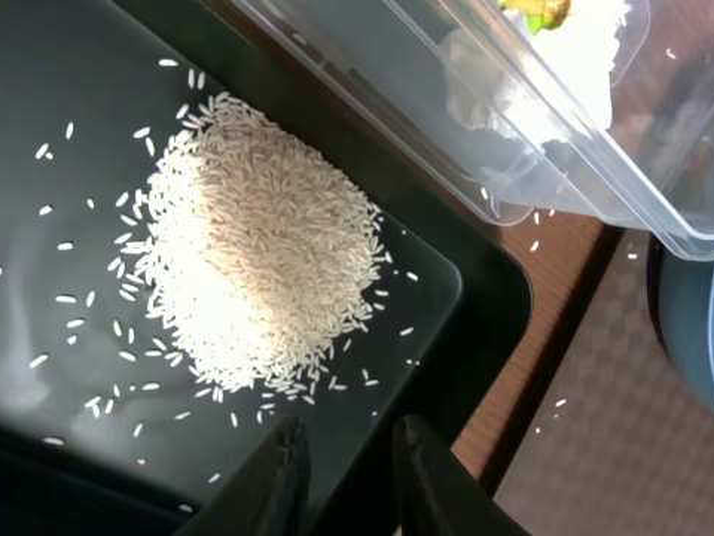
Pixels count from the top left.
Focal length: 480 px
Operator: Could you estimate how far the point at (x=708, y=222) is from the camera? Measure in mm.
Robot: 152 millimetres
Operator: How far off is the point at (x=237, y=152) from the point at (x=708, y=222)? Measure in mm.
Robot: 166 millimetres
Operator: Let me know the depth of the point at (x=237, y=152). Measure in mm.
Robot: 192 millimetres
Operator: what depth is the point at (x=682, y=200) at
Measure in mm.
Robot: 158 millimetres
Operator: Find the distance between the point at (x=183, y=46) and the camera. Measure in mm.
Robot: 178 millimetres
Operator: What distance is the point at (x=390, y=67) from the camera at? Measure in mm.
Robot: 203 millimetres
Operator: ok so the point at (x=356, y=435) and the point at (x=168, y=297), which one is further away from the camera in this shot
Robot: The point at (x=356, y=435)
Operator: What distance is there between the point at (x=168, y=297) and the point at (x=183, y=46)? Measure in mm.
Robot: 96 millimetres
